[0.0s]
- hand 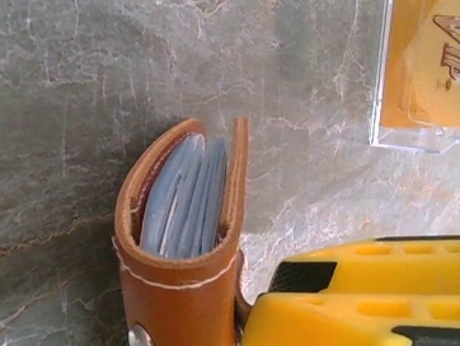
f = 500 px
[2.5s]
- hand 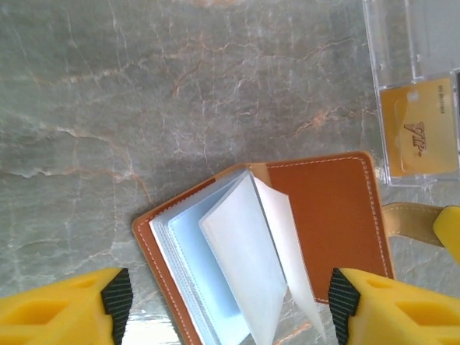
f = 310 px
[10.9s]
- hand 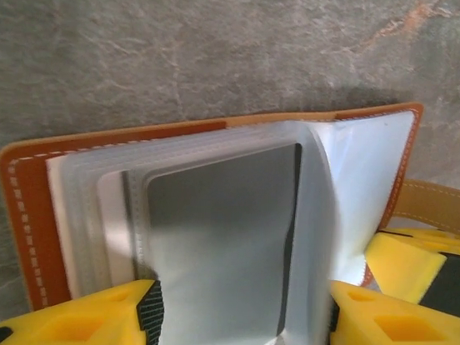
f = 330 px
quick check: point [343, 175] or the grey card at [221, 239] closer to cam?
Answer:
The grey card at [221, 239].
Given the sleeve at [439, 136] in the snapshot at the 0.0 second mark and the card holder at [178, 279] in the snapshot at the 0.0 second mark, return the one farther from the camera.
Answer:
The sleeve.
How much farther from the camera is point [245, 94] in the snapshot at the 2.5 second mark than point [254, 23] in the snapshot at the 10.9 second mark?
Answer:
0.11 metres.
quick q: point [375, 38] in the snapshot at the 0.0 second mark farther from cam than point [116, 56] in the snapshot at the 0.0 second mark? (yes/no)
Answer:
Yes.
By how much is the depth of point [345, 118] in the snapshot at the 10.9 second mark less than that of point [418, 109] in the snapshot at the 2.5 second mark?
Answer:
0.16 metres.
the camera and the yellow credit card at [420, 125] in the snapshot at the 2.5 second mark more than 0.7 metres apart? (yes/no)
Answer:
No.
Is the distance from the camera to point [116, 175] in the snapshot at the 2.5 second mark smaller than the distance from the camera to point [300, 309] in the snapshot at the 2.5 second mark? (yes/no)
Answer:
Yes.
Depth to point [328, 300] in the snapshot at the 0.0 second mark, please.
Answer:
Roughly 0.11 metres.
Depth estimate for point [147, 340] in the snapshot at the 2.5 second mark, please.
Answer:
Roughly 0.18 metres.
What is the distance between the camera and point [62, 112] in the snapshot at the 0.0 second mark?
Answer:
Roughly 0.10 metres.
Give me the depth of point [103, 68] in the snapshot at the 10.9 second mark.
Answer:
Roughly 0.08 metres.
